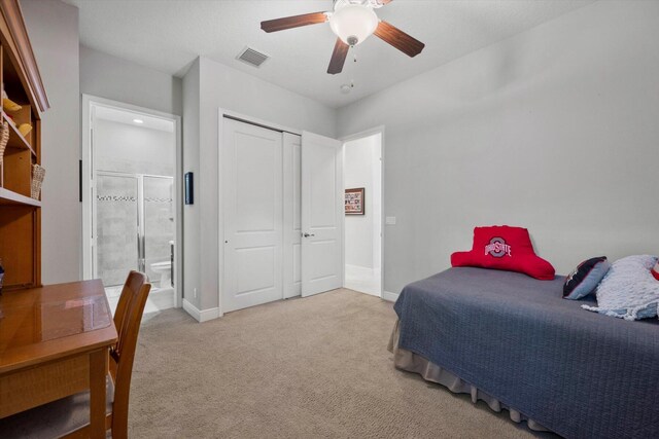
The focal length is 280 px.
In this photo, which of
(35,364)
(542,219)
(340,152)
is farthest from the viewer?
(340,152)

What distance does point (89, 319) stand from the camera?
41.9 inches

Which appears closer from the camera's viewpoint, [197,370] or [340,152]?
[197,370]

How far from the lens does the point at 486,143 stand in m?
2.87

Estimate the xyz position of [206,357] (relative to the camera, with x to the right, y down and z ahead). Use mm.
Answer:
(-999, 1120, 2252)

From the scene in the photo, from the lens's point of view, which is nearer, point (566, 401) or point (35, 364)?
point (35, 364)

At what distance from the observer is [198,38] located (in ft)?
8.85

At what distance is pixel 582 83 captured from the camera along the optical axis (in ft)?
7.60

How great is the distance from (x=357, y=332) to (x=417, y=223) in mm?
1502

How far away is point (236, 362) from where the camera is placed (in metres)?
2.17

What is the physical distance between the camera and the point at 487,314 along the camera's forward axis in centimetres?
163

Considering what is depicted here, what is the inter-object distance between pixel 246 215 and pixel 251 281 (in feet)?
2.69

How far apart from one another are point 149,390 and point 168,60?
3.18 metres

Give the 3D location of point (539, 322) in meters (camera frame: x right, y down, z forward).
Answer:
(1.10, 0.54, 1.46)

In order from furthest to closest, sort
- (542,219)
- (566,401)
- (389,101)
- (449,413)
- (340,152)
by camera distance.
1. (340,152)
2. (389,101)
3. (542,219)
4. (449,413)
5. (566,401)

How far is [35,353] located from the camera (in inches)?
30.4

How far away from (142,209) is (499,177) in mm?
5404

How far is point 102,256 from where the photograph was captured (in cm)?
452

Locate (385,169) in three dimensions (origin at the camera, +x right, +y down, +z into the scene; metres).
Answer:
(0.76, -0.68, 3.75)

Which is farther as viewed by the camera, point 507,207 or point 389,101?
point 389,101

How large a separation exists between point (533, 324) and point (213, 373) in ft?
6.83

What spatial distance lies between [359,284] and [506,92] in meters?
3.28

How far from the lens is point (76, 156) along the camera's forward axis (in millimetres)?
2293
